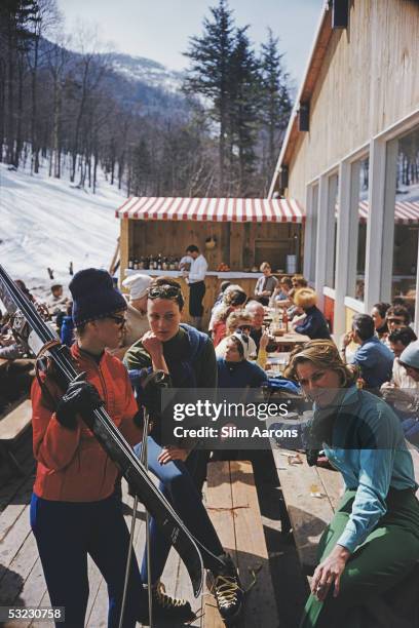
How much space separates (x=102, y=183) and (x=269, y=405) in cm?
5608

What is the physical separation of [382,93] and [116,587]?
5698mm

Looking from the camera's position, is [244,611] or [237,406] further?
[237,406]

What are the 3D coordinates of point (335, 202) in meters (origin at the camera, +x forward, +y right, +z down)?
(10.18, 2.13, -1.88)

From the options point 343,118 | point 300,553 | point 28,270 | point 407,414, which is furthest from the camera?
point 28,270

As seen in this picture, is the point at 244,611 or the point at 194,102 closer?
the point at 244,611

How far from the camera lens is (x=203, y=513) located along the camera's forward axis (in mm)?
2654

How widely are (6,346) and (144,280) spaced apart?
99.1 inches

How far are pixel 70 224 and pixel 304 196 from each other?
22.7 m

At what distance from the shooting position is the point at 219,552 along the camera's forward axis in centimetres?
268

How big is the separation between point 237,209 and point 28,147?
39.6m

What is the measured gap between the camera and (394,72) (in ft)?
19.1

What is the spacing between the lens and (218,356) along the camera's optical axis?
13.7 feet

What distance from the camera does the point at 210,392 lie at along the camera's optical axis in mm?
2973

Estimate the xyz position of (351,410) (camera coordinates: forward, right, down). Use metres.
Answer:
(2.17, 0.51, 0.35)

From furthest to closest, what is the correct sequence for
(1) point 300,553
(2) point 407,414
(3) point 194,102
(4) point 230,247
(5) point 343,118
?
(3) point 194,102 > (4) point 230,247 > (5) point 343,118 > (2) point 407,414 > (1) point 300,553

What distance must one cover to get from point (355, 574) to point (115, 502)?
85 centimetres

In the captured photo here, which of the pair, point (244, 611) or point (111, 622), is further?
point (244, 611)

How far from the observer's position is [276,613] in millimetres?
2688

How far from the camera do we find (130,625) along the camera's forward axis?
2170 millimetres

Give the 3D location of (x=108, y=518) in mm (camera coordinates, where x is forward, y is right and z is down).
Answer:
(2092, -351, 711)

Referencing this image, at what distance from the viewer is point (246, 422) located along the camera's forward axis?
4.11 metres

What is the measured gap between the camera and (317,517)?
263 centimetres
